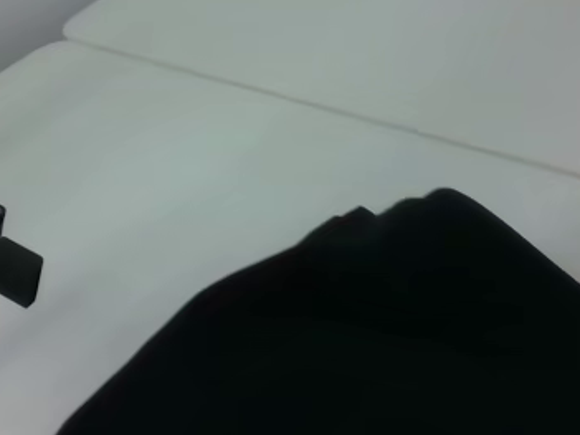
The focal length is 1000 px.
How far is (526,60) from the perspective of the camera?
59.7 cm

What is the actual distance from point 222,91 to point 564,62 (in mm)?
225

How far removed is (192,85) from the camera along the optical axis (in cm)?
70.3

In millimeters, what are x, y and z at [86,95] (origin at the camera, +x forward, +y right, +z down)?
(744, -153, -92)

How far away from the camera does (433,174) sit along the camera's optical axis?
0.539 metres

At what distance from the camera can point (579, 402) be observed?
0.395 m

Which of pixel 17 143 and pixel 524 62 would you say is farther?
pixel 17 143

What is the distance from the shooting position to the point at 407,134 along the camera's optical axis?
1.887 feet

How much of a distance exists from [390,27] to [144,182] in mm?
200

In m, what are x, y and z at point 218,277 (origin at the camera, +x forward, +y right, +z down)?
(0.526, -0.037, 0.031)

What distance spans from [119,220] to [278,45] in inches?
7.59

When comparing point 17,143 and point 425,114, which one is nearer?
point 425,114

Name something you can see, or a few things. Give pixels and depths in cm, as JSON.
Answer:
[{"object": "shirt", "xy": [420, 391], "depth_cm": 41.6}]

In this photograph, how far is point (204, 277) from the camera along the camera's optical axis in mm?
530

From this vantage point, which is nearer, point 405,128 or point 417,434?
point 417,434

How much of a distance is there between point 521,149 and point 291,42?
0.229 meters

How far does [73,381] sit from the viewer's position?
496 mm

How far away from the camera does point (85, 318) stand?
53.3 centimetres
